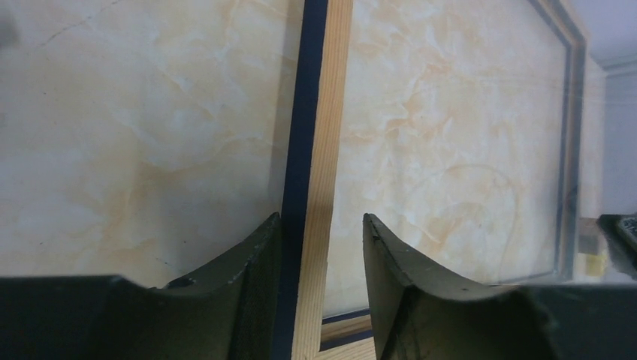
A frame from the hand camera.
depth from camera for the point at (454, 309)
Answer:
About 1.8 inches from the camera.
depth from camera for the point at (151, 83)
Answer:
About 4.7 inches from the camera.
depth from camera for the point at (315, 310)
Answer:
About 6.1 inches from the camera.
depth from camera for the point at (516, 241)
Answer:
About 13.2 inches from the camera.
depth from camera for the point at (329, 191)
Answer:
About 6.3 inches from the camera.
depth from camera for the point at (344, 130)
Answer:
About 7.1 inches from the camera.
